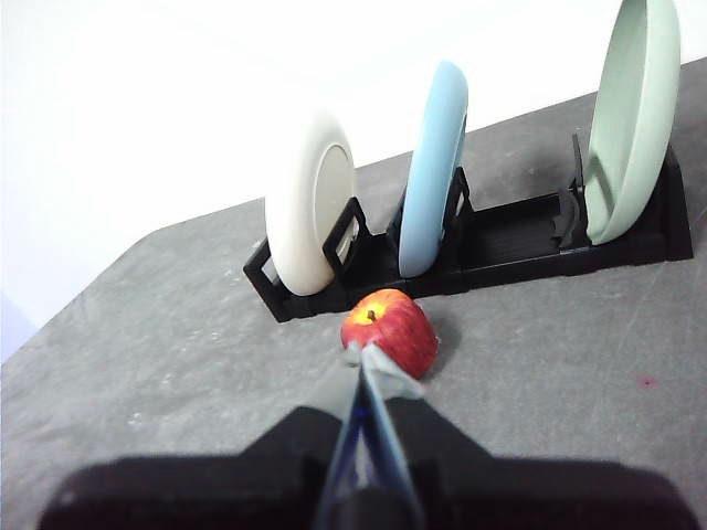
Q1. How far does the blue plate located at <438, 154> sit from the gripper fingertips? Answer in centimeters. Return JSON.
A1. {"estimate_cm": 26.7}

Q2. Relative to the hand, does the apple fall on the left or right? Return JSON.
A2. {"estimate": "right"}

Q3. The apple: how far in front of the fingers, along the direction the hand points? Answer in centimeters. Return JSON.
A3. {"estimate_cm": 21.4}

